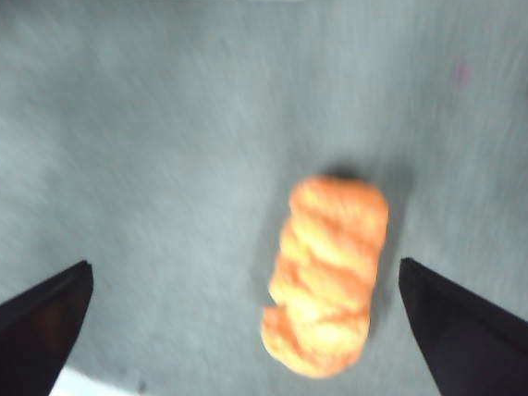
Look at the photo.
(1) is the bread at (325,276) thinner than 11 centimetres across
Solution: yes
